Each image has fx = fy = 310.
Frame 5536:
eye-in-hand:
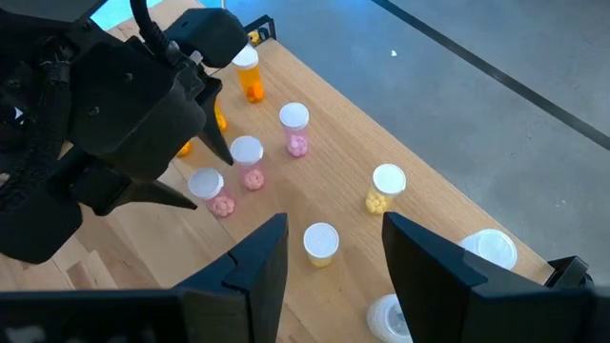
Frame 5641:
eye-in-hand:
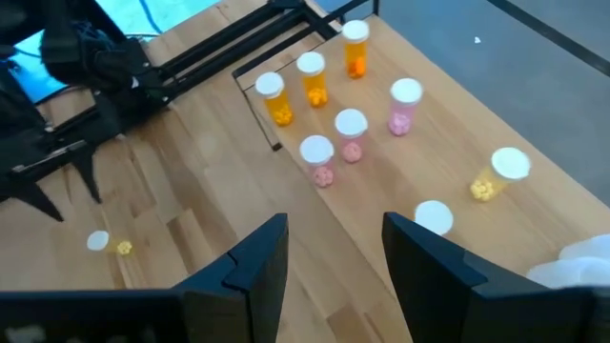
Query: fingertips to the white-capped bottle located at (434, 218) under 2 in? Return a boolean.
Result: false
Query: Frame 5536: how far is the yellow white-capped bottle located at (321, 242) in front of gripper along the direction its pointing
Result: about 3.9 in
